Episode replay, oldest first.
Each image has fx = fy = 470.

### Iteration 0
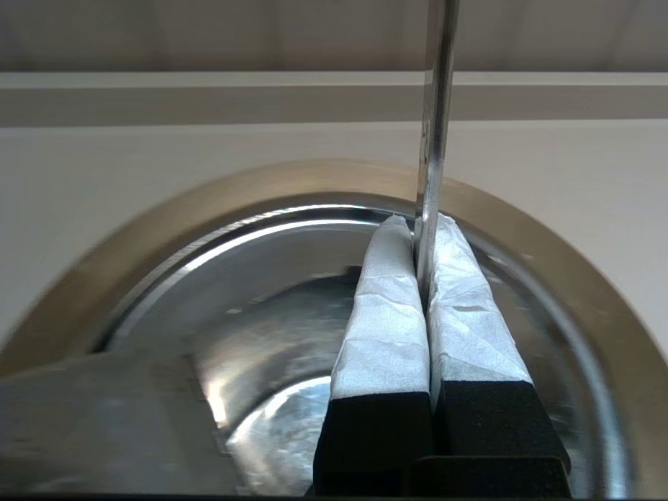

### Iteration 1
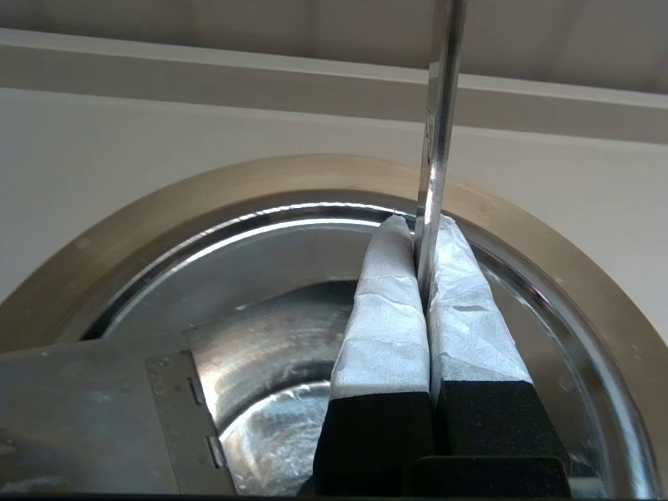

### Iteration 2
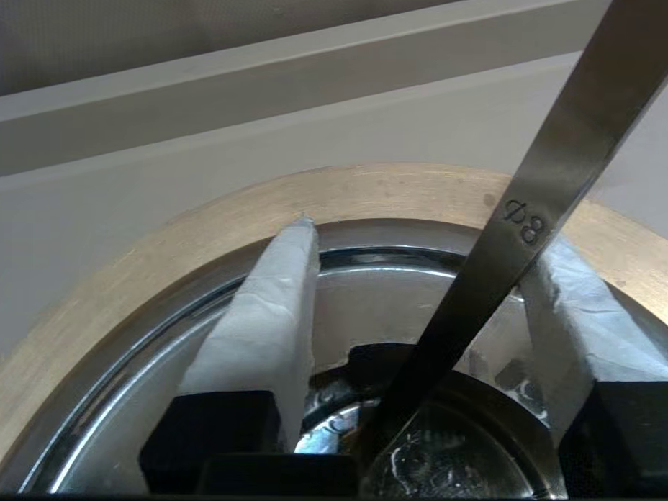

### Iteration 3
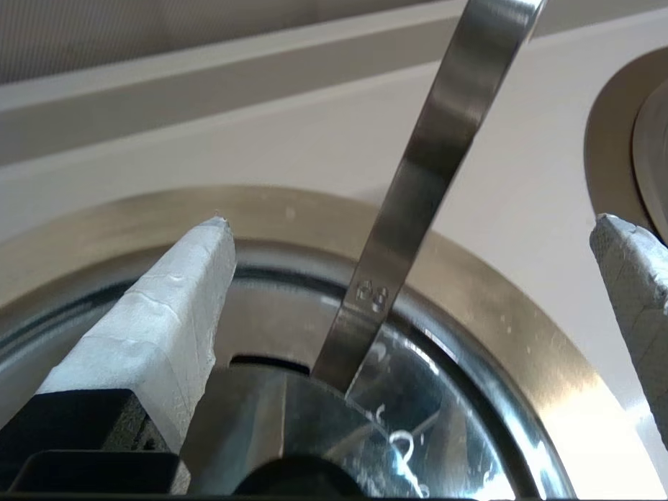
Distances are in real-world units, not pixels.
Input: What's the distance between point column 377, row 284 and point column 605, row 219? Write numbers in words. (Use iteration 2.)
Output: eight centimetres
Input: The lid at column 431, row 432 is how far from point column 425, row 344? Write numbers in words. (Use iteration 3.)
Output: three centimetres
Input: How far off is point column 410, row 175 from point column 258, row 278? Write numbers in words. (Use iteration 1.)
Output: ten centimetres
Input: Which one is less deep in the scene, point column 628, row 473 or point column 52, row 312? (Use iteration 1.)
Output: point column 628, row 473
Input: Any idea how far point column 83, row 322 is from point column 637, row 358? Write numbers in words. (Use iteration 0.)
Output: twenty-six centimetres
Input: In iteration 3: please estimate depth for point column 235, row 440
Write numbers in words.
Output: sixteen centimetres
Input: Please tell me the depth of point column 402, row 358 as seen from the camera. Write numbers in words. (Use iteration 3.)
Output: eighteen centimetres
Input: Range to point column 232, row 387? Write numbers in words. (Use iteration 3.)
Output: seventeen centimetres
